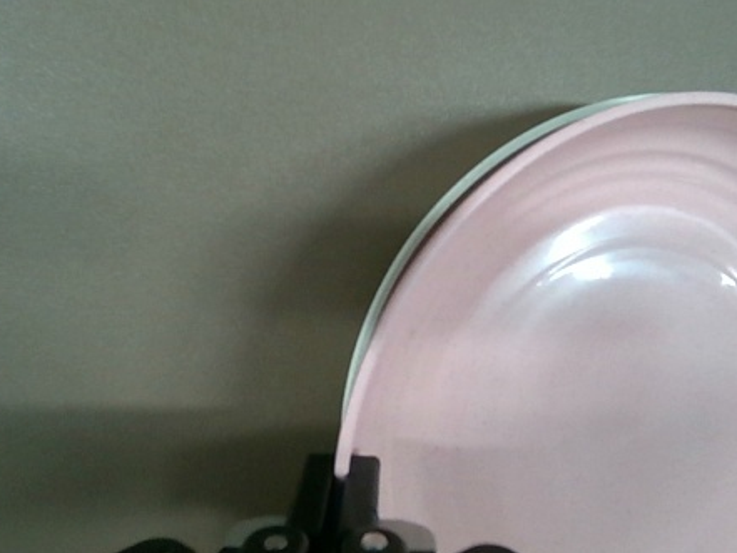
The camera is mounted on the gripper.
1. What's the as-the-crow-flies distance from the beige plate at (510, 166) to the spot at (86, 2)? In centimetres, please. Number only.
11.7
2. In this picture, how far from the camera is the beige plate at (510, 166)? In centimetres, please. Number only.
16.0
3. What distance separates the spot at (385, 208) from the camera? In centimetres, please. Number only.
19.2
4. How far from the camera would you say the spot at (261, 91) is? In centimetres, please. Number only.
18.0
